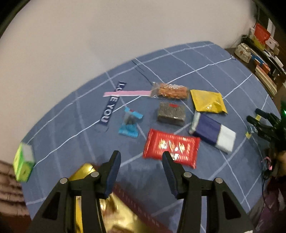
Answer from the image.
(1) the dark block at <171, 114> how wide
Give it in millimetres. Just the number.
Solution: 60
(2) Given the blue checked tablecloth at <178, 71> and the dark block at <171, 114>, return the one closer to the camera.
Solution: dark block
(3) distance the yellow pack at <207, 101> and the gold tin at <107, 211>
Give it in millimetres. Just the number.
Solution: 324
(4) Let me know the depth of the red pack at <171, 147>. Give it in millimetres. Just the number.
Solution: 202
